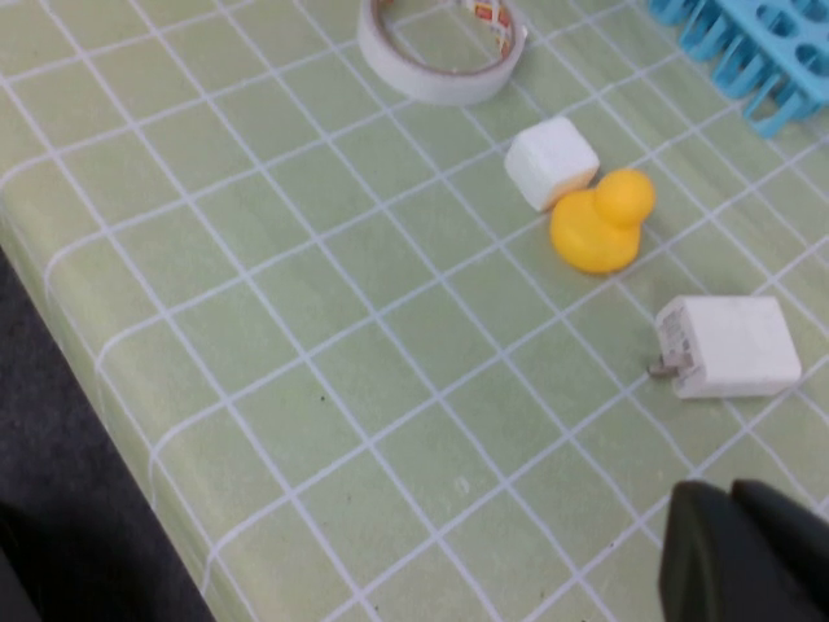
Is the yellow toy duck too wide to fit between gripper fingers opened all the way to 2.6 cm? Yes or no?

yes

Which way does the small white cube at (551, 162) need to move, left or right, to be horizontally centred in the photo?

left

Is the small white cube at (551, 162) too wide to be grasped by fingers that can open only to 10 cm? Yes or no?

no

